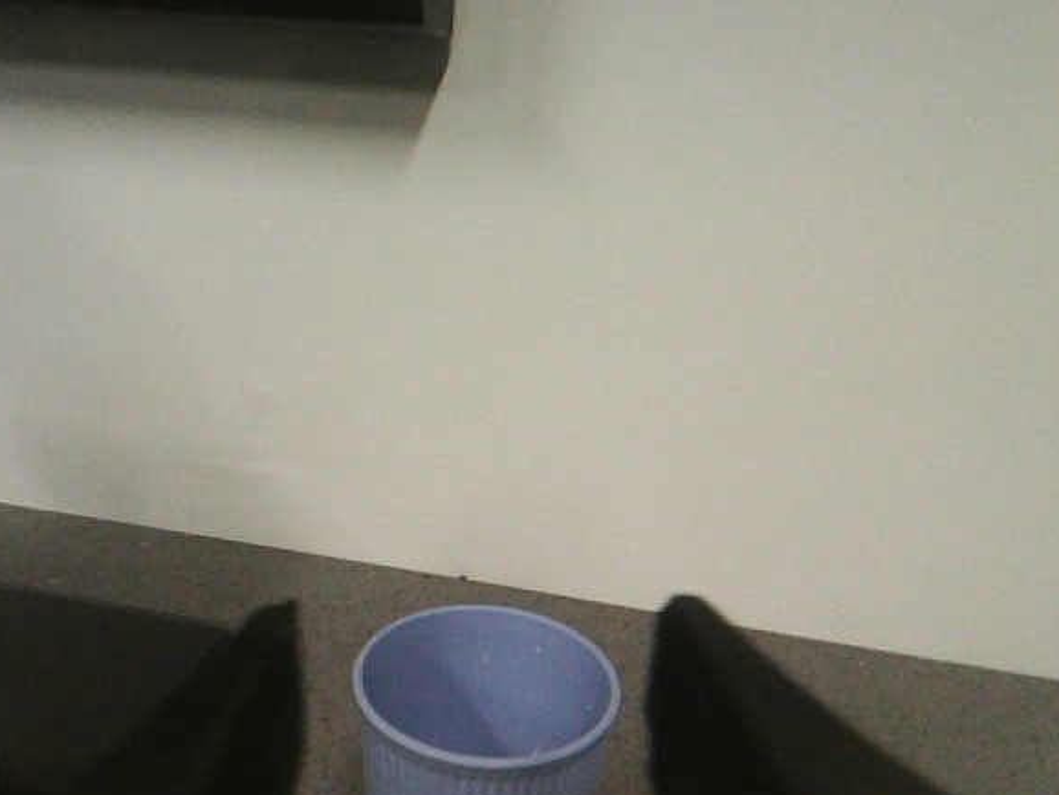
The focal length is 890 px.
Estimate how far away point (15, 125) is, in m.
0.549
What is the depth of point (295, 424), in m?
0.563
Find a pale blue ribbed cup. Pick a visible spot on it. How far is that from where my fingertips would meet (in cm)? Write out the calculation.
Where the fingertips would meet: at (490, 664), depth ≈ 11.7 cm
Pale blue ribbed cup: at (488, 704), depth ≈ 31.3 cm
Ahead = object depth − fingertip depth = 31.3 − 11.7 = 19.6 cm
Right of the fingertips ≈ 0.0 cm
Down from the fingertips ≈ 6.7 cm
Straight-line distance = √(ahead² + right² + down²) = √(19.6² + 0.0² + 6.7²) = 20.7 cm
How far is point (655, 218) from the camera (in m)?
0.479
